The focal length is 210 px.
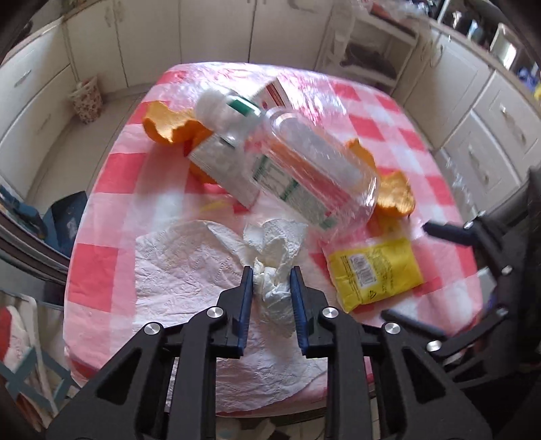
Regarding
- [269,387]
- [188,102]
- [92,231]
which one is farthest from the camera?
[188,102]

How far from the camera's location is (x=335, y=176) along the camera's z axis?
12.9 centimetres

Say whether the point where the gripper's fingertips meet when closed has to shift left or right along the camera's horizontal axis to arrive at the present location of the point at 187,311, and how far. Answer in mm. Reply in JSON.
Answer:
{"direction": "left", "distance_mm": 57}

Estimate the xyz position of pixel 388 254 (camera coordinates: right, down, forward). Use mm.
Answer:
(111, 32, 169)

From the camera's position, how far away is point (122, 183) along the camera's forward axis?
0.171 metres

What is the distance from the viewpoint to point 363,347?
0.210 feet

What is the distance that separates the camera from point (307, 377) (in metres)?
0.118

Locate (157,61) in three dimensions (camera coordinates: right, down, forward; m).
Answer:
(-0.612, -0.864, 0.763)

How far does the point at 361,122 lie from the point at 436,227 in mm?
212

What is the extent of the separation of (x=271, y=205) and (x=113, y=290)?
15.7 centimetres

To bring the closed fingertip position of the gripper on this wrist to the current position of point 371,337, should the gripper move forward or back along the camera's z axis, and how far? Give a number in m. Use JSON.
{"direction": "back", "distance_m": 0.064}

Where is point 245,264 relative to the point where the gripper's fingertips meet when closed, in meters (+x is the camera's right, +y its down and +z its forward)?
(-0.015, -0.005, 0.005)

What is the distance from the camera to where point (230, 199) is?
182 millimetres

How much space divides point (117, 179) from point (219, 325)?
0.190 metres

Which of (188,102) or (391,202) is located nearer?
(391,202)

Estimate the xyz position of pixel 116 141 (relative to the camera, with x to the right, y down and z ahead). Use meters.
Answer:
(-0.192, -0.098, 0.196)

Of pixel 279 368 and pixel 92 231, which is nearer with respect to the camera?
pixel 279 368

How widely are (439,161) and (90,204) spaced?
101.1cm

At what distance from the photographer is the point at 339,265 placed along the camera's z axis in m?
0.159

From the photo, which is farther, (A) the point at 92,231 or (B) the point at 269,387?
(A) the point at 92,231

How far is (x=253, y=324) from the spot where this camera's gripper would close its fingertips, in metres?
0.040

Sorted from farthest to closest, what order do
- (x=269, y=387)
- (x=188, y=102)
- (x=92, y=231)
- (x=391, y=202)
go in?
(x=188, y=102) → (x=391, y=202) → (x=92, y=231) → (x=269, y=387)

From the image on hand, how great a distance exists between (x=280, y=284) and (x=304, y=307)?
0.103ft

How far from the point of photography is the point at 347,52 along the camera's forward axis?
2.308ft

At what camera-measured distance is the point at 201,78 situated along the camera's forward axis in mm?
282

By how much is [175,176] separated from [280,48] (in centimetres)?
105.5

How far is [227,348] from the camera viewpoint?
6.4 centimetres
